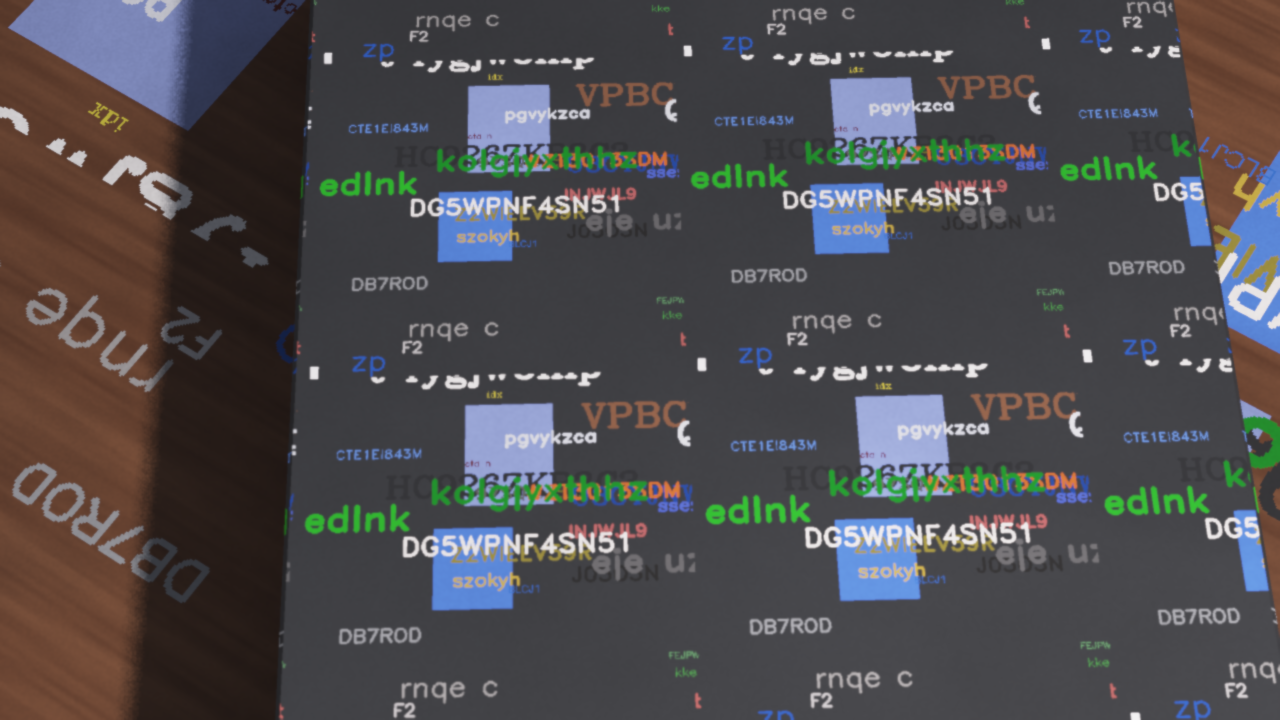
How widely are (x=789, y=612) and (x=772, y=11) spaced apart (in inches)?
4.76

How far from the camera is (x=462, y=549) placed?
0.402m

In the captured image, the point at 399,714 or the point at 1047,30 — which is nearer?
the point at 399,714

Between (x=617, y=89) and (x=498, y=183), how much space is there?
29 millimetres

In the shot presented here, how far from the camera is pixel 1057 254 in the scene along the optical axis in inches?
16.92

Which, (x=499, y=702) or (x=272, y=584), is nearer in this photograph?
(x=499, y=702)

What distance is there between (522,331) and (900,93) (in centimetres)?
8.4

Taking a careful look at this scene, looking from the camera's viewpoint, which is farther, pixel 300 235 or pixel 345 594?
pixel 300 235

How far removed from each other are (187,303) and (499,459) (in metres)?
0.114

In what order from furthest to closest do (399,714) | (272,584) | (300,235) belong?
(272,584), (300,235), (399,714)

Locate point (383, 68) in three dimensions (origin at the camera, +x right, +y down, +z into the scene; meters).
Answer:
(-0.047, -0.053, 0.449)

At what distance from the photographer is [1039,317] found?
423 millimetres

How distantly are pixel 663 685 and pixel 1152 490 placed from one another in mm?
88

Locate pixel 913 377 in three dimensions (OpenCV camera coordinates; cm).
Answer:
(4.7, 0.3, 41.8)

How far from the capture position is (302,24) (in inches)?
20.92

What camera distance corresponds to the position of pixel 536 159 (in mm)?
439

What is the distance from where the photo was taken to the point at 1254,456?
0.481 metres

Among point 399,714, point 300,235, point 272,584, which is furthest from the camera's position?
point 272,584

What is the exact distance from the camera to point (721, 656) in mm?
393

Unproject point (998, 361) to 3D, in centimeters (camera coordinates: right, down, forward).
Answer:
(6.1, 0.0, 41.9)

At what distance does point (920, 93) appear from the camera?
0.447 metres

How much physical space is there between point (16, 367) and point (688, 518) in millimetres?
159

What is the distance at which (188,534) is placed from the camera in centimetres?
47.2
